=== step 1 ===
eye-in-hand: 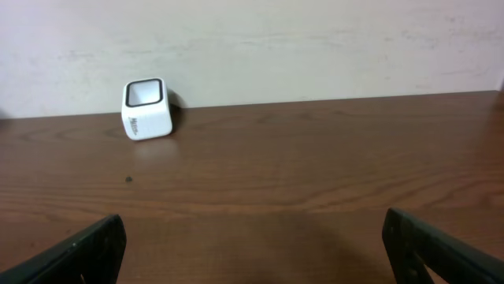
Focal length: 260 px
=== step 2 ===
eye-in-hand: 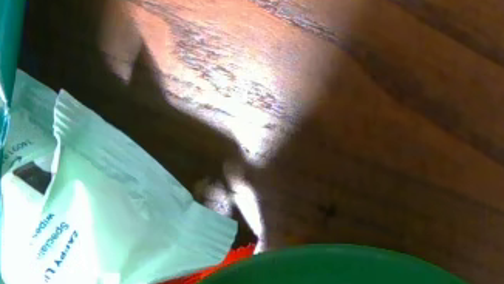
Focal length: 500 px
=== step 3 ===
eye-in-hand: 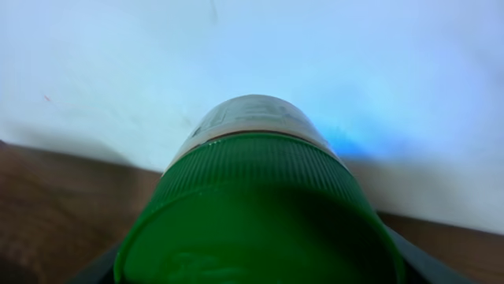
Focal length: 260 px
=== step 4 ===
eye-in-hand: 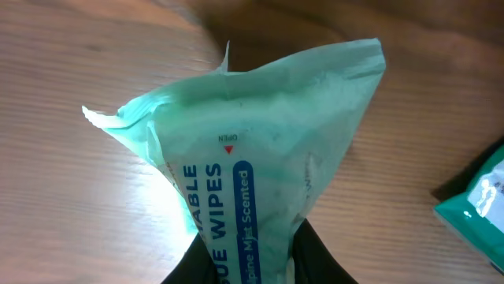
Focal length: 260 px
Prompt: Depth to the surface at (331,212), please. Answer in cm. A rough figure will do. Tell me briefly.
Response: 18 centimeters.

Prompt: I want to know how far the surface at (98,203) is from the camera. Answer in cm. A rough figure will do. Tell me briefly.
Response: Roughly 17 centimeters.

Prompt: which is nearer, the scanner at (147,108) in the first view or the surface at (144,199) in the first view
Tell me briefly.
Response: Looks like the surface at (144,199) in the first view.

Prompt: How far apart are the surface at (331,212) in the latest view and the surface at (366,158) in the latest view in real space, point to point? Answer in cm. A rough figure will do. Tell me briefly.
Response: Close to 4 centimeters.

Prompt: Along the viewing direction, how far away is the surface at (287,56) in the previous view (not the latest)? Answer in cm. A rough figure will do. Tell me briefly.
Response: Depth: 24 centimeters.

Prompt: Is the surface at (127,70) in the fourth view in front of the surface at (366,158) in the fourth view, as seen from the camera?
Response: Yes.

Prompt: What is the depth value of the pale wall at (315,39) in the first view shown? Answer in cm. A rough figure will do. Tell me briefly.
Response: The depth is 52 centimeters.

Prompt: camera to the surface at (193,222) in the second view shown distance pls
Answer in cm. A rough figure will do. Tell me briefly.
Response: Somewhere near 11 centimeters.

